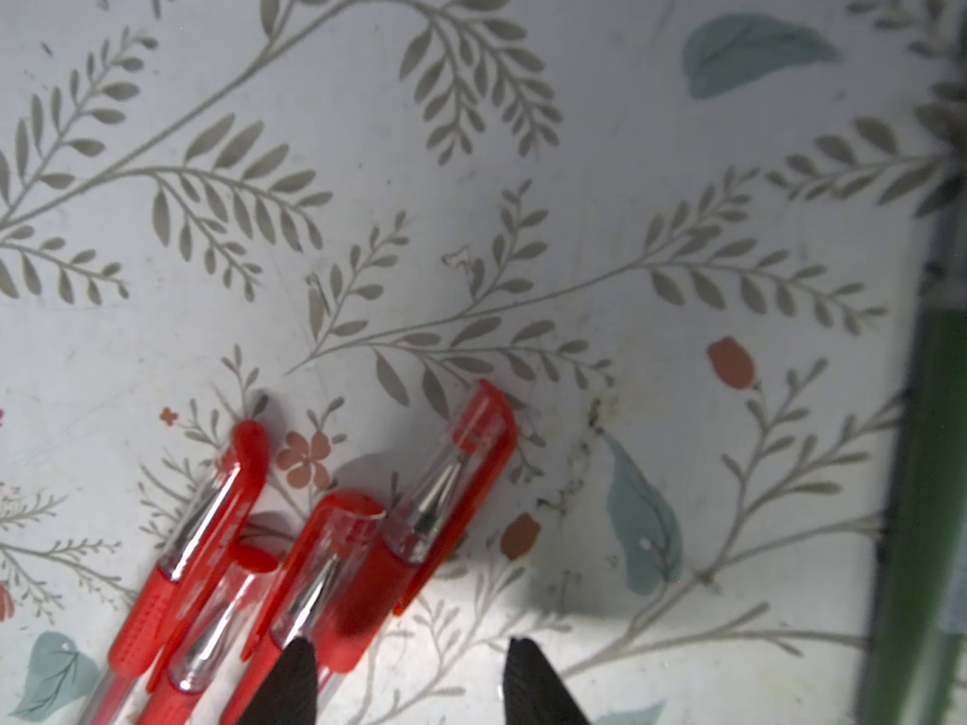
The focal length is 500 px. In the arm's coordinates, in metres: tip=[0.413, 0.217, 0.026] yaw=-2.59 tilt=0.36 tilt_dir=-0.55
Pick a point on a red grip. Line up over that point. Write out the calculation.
Red grip: pixel (135, 645)
Going straight down, the gripper lands at: (431, 621)
Error right in the picture: about -0.066 m
Error up in the picture: about -0.008 m
Picture right, in the arm's axes = (cos(yaw), sin(yaw)) = (cos(-2.59), sin(-2.59)) = (-0.852, -0.524)
Picture up, in the arm's axes = (-sin(yaw), cos(yaw)) = (0.524, -0.852)
Move = error right * picture right + error up * picture up = -0.066 * (-0.852, -0.524) + (-0.008) * (0.524, -0.852) = (0.052, 0.041) m
New position = tip + move = (0.413, 0.217) + (0.052, 0.041) = (0.465, 0.258) m
Length of the move = sqrt(0.052^2 + 0.041^2) = 0.066 m
Lined up before the move (within 0.02 m)? 0.066 >= 0.02, so no
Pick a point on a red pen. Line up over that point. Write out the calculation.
Red pen: pixel (195, 555)
Going straight down, the gripper lands at: (431, 621)
Error right in the picture: about -0.048 m
Error up in the picture: about 0.015 m
Picture right, in the arm's axes = (cos(yaw), sin(yaw)) = (cos(-2.59), sin(-2.59)) = (-0.852, -0.524)
Picture up, in the arm's axes = (-sin(yaw), cos(yaw)) = (0.524, -0.852)
Move = error right * picture right + error up * picture up = -0.048 * (-0.852, -0.524) + 0.015 * (0.524, -0.852) = (0.049, 0.012) m
New position = tip + move = (0.413, 0.217) + (0.049, 0.012) = (0.462, 0.229) m
Length of the move = sqrt(0.049^2 + 0.012^2) = 0.050 m
Lined up before the move (within 0.02 m)? 0.050 >= 0.02, so no
